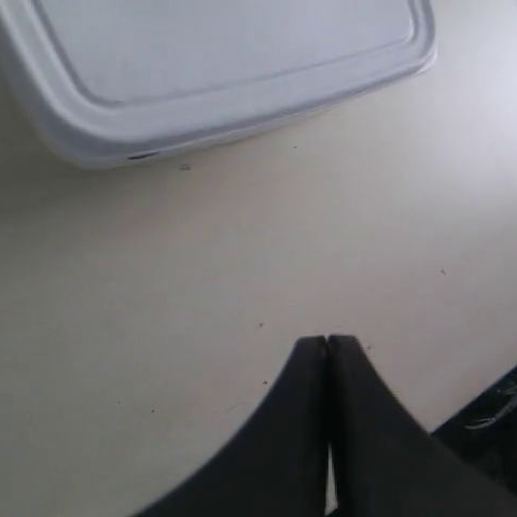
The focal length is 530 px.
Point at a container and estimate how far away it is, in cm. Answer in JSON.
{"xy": [226, 65], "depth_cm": 20.5}
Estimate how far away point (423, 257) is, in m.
0.320
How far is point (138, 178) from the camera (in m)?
0.243
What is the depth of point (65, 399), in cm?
21.7
